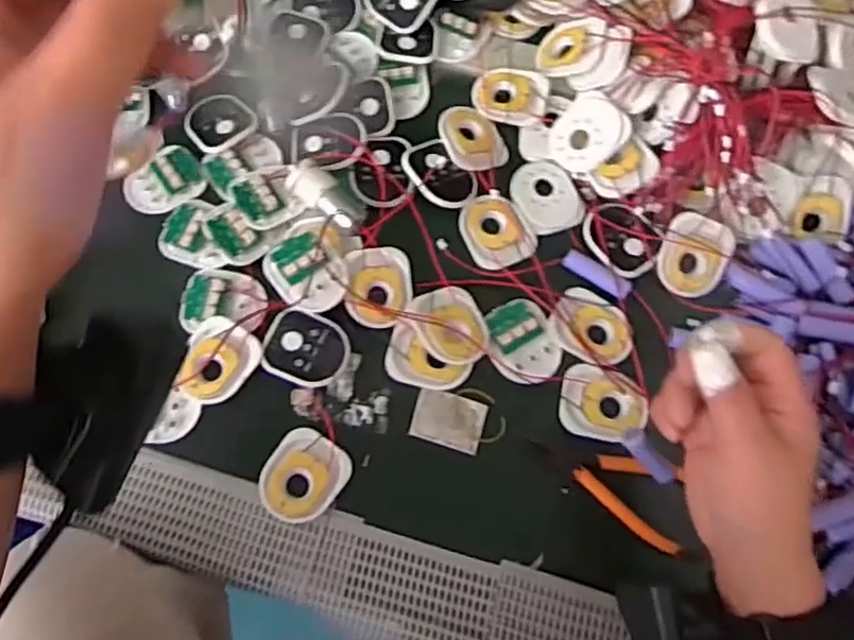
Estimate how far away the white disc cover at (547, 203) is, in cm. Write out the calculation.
Endpoints: (526, 164), (566, 230)
Actual size ≈ 6.0 cm
Size in pixels = √((566 - 526)² + (230 - 164)²) = 77 px
Focal length ≈ 710 px
Depth = focal length · actual size / size in pixels = 710 · 6.0 / 77 = 55.3 cm
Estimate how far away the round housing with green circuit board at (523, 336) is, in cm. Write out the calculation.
Endpoints: (502, 304), (541, 382)
Actual size ≈ 6.2 cm
Size in pixels = √((541 - 502)² + (382 - 304)²) = 87 px
Depth = focal length · actual size / size in pixels = 710 · 6.2 / 87 = 50.6 cm
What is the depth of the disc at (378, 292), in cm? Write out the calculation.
Endpoints: (378, 247), (378, 329)
Actual size ≈ 5.9 cm
Size in pixels = 329 - 247 = 82 px
Depth = focal length · actual size / size in pixels = 710 · 5.9 / 82 = 51.1 cm
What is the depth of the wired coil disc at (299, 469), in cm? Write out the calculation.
Endpoints: (330, 440), (275, 518)
Actual size ≈ 6.3 cm
Size in pixels = √((330 - 275)² + (518 - 440)²) = 95 px
Depth = focal length · actual size / size in pixels = 710 · 6.3 / 95 = 47.1 cm
